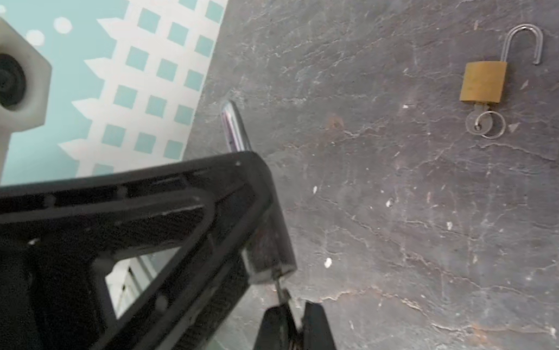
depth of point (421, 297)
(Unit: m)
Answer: 0.241 m
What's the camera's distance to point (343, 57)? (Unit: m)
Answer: 0.329 m
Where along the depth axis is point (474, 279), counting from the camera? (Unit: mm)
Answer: 217 mm
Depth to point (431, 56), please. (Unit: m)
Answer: 0.257 m
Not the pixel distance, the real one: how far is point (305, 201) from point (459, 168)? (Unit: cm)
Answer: 14.5 cm
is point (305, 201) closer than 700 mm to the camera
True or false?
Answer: true
